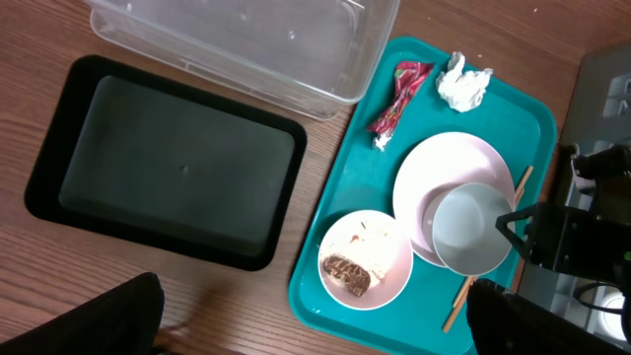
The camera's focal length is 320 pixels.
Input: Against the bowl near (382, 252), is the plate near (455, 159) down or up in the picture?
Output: up
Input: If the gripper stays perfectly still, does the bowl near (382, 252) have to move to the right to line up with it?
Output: no
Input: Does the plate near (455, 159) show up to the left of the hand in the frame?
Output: no
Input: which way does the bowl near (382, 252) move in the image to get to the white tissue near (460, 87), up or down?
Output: up
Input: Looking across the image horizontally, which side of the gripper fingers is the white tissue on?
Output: right
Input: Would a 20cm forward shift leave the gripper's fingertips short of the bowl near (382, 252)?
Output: yes
